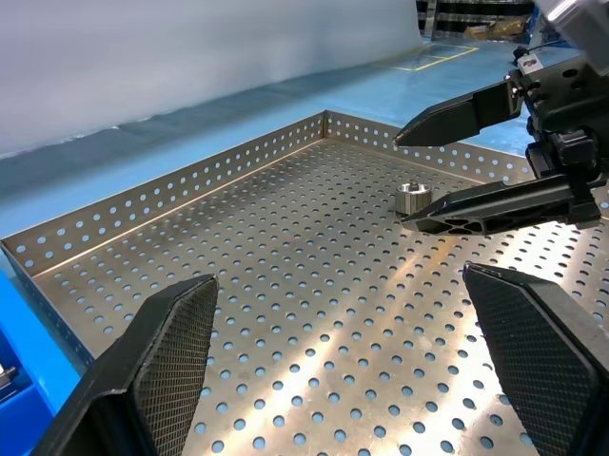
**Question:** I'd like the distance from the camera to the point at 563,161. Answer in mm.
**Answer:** The point at 563,161 sits about 175 millimeters away.

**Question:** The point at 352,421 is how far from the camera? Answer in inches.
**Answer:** Roughly 7.8 inches.

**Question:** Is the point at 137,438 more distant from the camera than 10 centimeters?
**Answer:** no

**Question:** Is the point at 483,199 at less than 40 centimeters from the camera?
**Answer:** yes

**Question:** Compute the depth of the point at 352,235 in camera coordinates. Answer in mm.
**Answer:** The point at 352,235 sits about 338 millimeters away.

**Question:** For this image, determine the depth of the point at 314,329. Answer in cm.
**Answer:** 25.2 centimeters from the camera.

